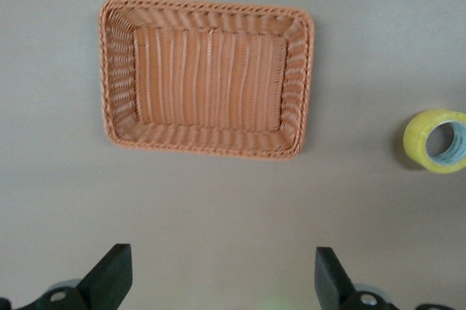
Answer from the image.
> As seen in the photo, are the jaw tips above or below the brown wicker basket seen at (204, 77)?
below
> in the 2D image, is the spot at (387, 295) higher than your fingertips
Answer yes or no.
no
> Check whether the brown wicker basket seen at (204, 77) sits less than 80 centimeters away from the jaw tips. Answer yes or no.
yes
